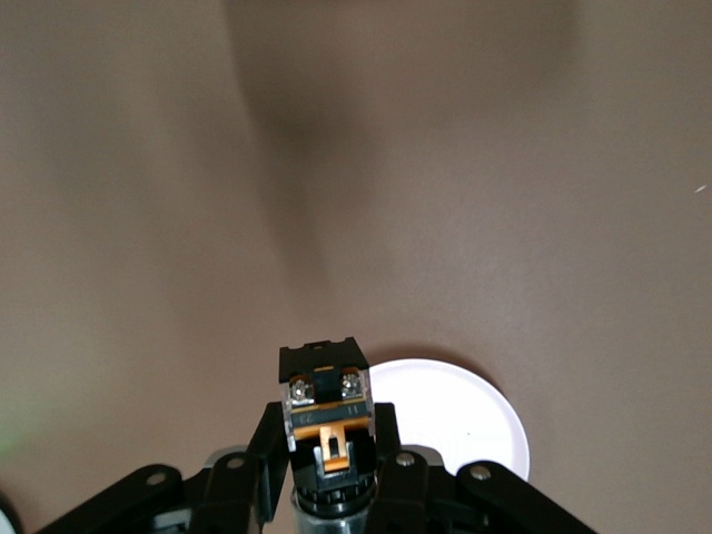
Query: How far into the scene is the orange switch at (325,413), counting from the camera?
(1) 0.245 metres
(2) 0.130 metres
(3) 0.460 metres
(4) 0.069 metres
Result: (2) 0.130 metres
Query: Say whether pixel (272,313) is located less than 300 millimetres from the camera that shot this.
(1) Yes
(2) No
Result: (2) No
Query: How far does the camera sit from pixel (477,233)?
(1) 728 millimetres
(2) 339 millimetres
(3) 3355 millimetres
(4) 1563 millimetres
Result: (2) 339 millimetres
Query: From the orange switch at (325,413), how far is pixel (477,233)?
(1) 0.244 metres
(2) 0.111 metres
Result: (1) 0.244 metres
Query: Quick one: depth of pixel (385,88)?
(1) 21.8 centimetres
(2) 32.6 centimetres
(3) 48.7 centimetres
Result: (2) 32.6 centimetres
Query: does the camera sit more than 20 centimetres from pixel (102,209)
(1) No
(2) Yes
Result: (2) Yes
